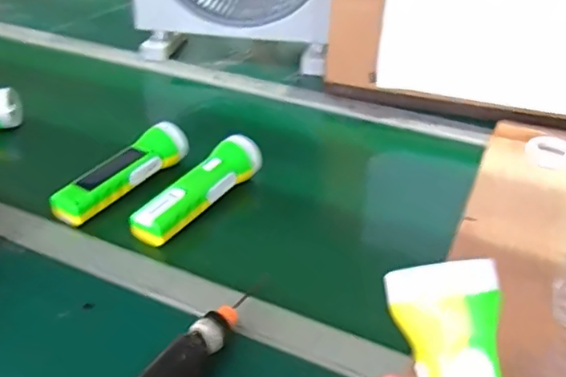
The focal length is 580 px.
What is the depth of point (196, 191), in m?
0.629
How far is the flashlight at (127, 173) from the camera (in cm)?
67.8
